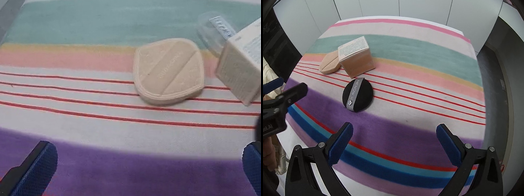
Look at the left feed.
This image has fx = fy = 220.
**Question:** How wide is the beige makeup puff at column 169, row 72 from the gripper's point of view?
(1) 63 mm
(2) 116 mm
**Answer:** (1) 63 mm

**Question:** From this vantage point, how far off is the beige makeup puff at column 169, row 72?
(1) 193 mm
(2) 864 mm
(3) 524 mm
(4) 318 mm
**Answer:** (1) 193 mm

